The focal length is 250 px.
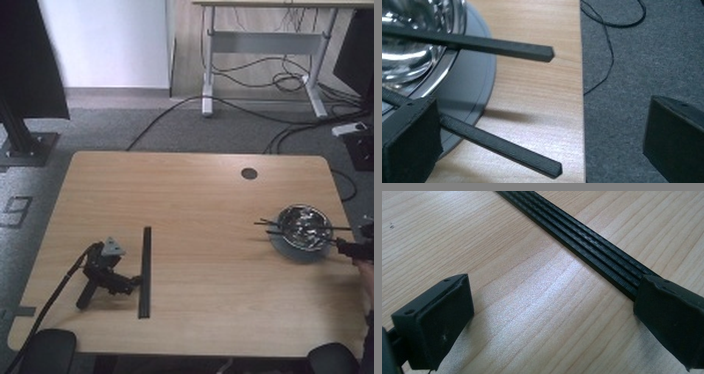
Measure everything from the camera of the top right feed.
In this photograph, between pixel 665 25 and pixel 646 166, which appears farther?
pixel 665 25

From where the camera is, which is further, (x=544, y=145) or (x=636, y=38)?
(x=636, y=38)

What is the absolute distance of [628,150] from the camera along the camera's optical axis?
2.738 ft

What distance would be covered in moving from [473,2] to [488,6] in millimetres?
13

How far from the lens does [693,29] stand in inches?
43.76

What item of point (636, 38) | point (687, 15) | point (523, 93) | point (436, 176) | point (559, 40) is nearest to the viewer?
point (436, 176)

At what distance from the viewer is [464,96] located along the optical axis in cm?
15.7

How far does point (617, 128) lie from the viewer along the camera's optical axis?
0.863m

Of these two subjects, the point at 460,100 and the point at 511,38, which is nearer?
the point at 460,100

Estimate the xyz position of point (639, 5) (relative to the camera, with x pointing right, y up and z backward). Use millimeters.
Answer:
(417, 376, -1138)

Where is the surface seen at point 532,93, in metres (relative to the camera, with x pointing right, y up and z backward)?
(-0.008, -0.001, -0.169)

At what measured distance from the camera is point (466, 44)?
0.373 ft

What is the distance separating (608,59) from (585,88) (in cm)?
16.1

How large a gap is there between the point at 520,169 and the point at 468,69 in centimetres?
7.4

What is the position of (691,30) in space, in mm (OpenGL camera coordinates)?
(616, 253, -1106)

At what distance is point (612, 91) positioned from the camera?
36.36 inches

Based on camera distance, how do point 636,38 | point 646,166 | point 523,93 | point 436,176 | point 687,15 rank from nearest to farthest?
point 436,176 → point 523,93 → point 646,166 → point 636,38 → point 687,15

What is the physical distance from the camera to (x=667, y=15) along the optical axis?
1.129 m

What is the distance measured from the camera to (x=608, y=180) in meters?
0.783

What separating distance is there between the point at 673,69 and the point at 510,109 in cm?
99.1

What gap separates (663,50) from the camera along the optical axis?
3.416ft

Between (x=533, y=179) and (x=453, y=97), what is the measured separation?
0.229ft

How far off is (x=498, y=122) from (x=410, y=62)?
0.066m
